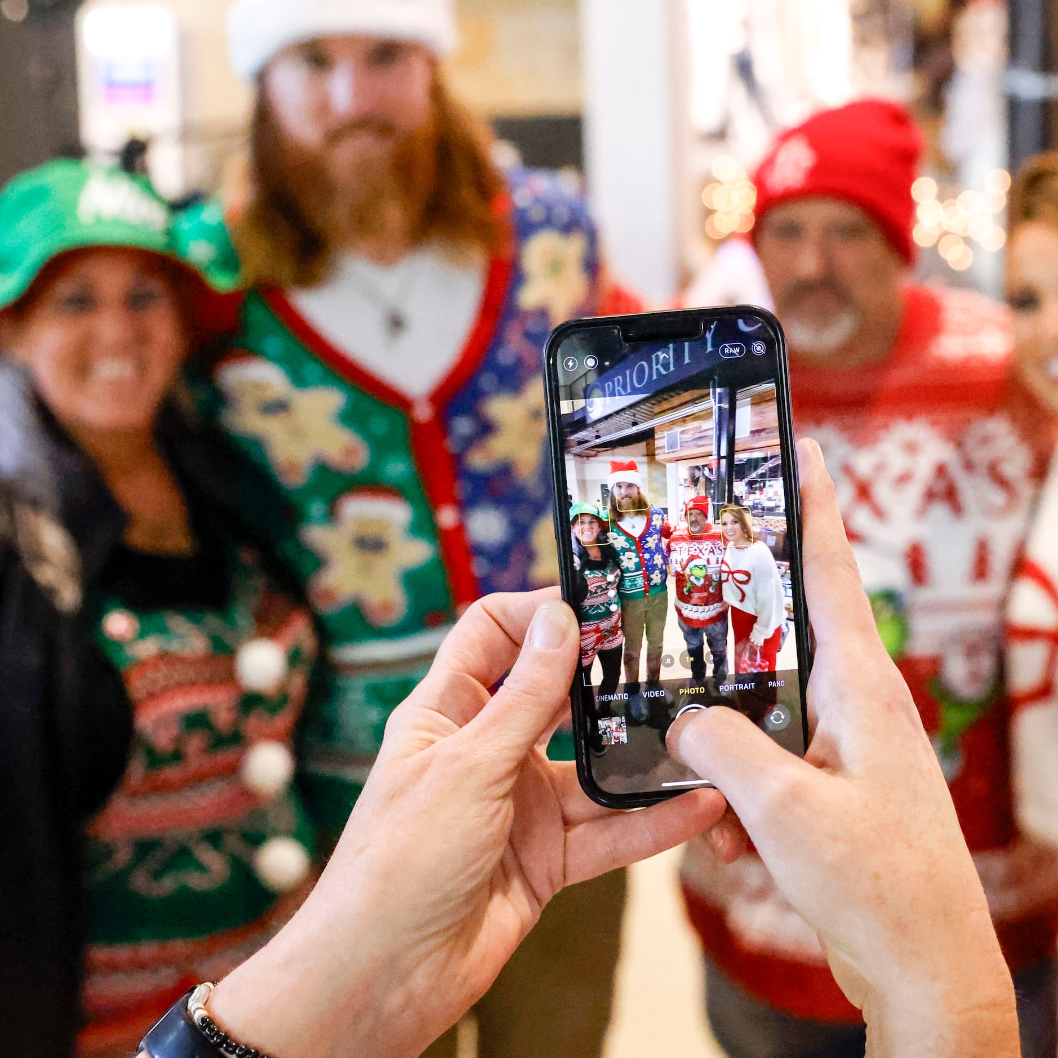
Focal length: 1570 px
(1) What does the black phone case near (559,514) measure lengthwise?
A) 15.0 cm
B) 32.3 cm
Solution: A
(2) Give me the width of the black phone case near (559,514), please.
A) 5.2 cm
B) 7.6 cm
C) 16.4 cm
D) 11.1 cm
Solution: B
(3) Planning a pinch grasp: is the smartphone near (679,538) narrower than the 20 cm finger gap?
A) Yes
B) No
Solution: A
